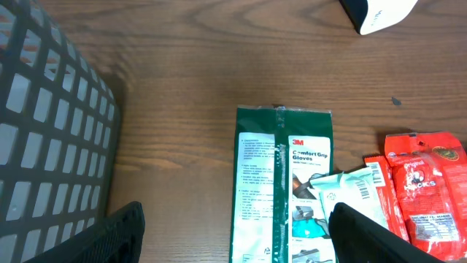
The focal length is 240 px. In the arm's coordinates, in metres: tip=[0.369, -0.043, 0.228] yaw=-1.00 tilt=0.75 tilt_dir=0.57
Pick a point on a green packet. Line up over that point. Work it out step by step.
Green packet: pixel (284, 145)
Spot straight below the gripper: (234, 206)
Error right in the picture ≈ 0.069 m
Error up in the picture ≈ 0.082 m
Picture right, in the arm's axes = (cos(yaw), sin(yaw)) = (cos(-1.00), sin(-1.00)) = (0.540, -0.841)
Picture up, in the arm's axes = (-sin(yaw), cos(yaw)) = (0.841, 0.540)
Move = error right × picture right + error up × picture up = 0.069 × (0.540, -0.841) + 0.082 × (0.841, 0.540) = (0.106, -0.014) m
New position = tip + move = (0.369, -0.043) + (0.106, -0.014) = (0.475, -0.057) m
Length of the move = √(0.106² + (-0.014)²) = 0.107 m
Lined up before the move (within 0.02 m)? 0.107 ≥ 0.02, so no
